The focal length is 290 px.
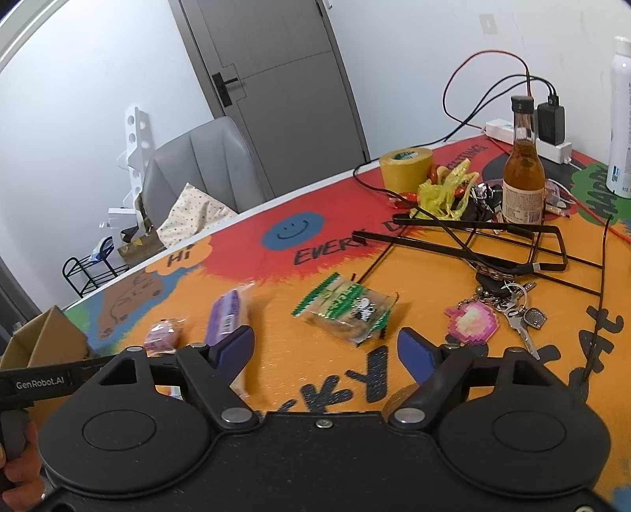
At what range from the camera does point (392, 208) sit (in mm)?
391

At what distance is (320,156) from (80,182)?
178.9 centimetres

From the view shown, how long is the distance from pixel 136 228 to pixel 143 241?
15.8 centimetres

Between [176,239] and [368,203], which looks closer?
[368,203]

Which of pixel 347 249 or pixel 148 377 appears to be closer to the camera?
pixel 148 377

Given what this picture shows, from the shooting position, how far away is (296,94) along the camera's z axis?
65.52 inches

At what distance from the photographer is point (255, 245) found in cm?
42.6

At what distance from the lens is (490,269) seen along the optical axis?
0.787 ft

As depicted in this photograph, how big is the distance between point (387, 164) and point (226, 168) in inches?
29.63

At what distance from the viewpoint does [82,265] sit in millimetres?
1862

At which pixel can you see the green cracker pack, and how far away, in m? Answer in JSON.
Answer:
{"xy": [345, 309], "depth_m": 0.246}

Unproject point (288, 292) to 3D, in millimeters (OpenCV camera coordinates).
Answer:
(-38, 36, 322)

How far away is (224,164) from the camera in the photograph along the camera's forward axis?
975 millimetres

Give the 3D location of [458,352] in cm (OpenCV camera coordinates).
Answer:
(4.5, 3.1, 8.7)

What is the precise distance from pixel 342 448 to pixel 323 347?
0.205 meters

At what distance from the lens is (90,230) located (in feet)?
5.728

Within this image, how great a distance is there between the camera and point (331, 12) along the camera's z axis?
1306mm
